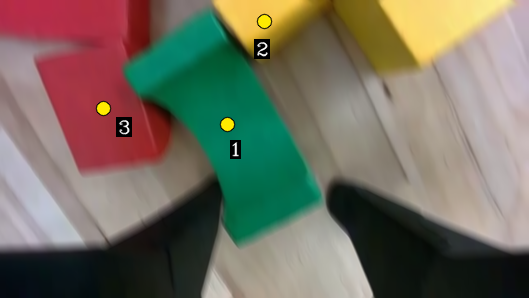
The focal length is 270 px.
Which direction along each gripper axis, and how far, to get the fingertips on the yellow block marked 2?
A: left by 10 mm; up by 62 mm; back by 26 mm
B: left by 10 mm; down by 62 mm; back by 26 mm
A
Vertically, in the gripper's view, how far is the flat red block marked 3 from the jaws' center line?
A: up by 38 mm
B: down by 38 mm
A
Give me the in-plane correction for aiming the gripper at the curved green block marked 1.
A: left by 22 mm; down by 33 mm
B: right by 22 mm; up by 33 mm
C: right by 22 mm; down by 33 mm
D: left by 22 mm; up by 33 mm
D
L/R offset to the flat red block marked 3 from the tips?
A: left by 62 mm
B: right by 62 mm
A
